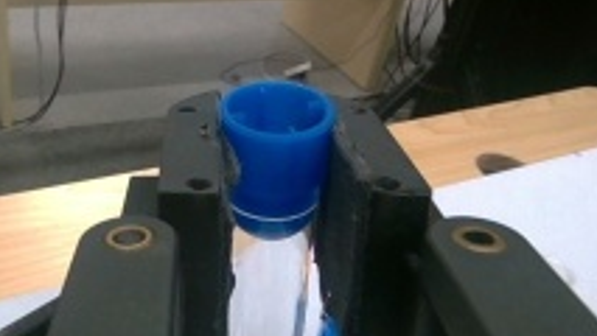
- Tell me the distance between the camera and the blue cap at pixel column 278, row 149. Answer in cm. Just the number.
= 9.8
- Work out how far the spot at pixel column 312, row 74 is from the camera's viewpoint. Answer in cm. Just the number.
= 209.7
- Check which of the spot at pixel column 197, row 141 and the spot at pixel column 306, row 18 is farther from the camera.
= spot at pixel column 306, row 18
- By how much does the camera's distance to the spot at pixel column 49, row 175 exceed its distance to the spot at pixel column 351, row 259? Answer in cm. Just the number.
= 130.4
